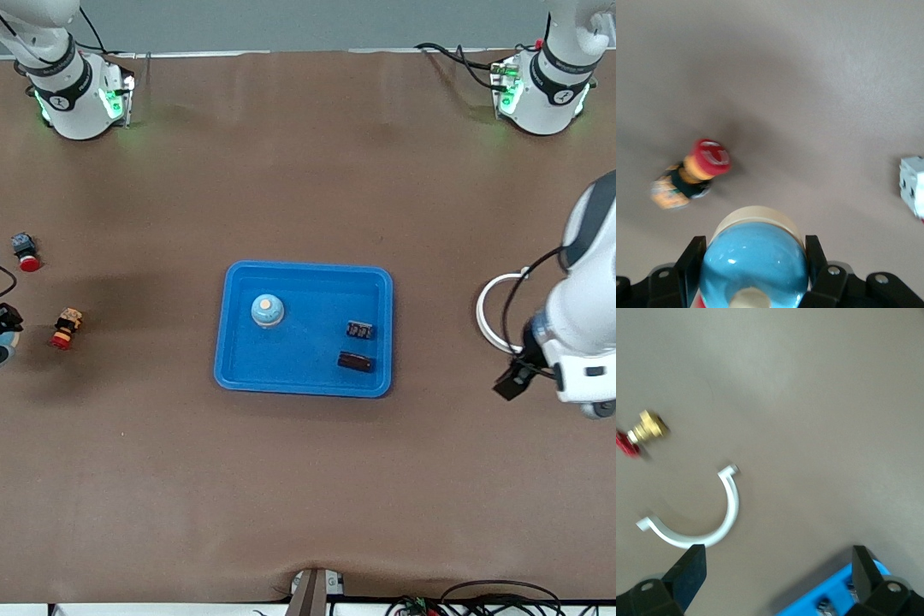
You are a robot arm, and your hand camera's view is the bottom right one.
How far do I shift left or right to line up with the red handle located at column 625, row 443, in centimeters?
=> 25.7 centimeters left, more or less.
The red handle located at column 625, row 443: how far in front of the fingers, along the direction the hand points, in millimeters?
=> Approx. 233 millimeters.
